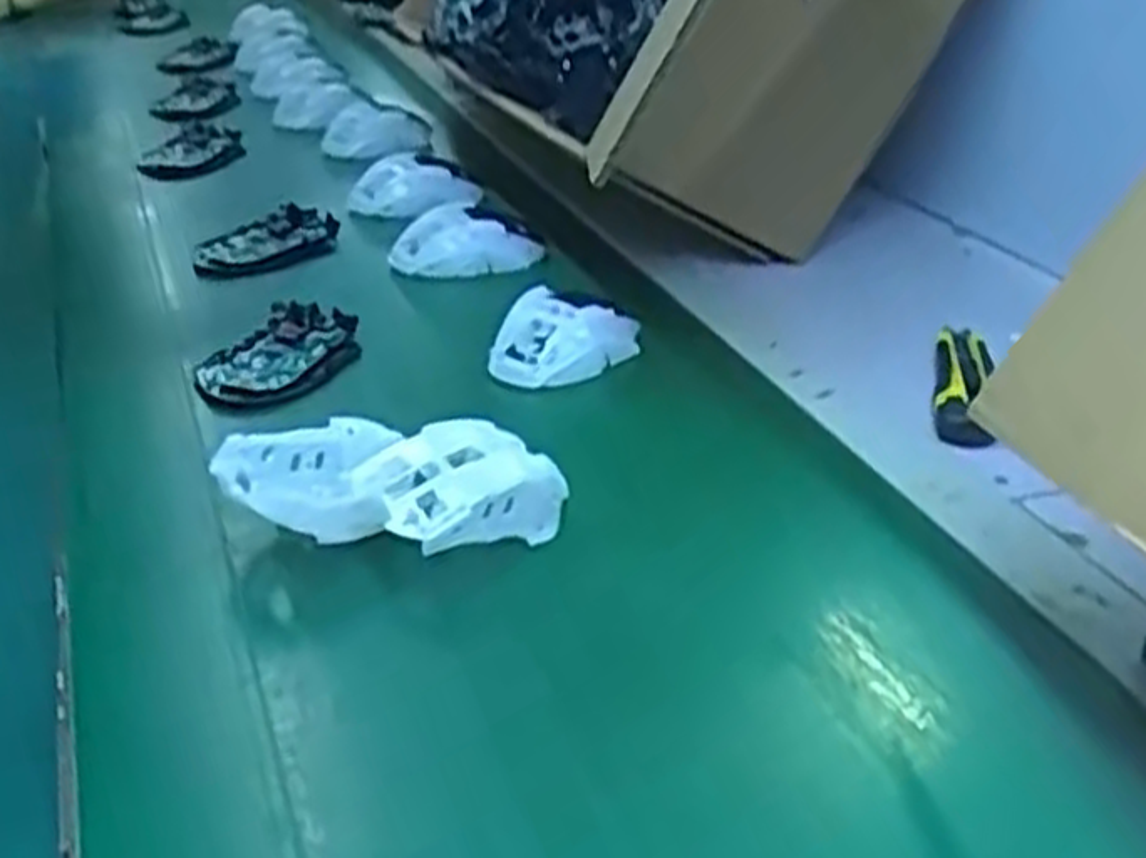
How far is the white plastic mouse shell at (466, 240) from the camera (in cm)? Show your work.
Edge pixels: (388, 255), (545, 247)
Physical span ~ 11.9 cm
Span in the image = sqrt((545 - 388)**2 + (255 - 247)**2) = 157 px
Focal length ~ 1200 px
Distance = focal length * physical span / span in the image = 1200 * 11.9 / 157 = 91.0 cm
